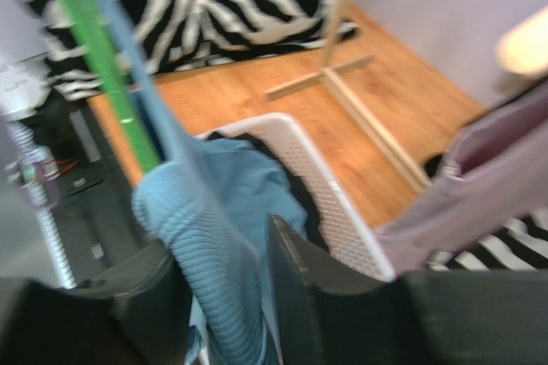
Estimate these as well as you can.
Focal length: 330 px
Would moving right or moving left take the gripper away from the black cloth at (293,179)?
A) right
B) left
-> B
If the fingertips moved straight toward the perforated white plastic basket at (356,250) and could travel 200 mm, would they reach it?
A) No
B) Yes
-> A
Is the lilac garment at (499,179) to the right of the black cloth at (293,179) or to the left of it, in the image?
A) right
B) left
-> A
To drag the perforated white plastic basket at (356,250) across to the black cloth at (293,179), does it go up or down in the image?
A) down
B) up
-> B
In camera depth, does carrying the lilac garment at (499,179) to the black cloth at (293,179) take it farther from the lens or closer to the lens?
A) closer
B) farther
-> B
Relative to the photo, should the lilac garment at (499,179) be pushed down or up so it arrives at the perforated white plastic basket at (356,250)?
A) up
B) down
-> B
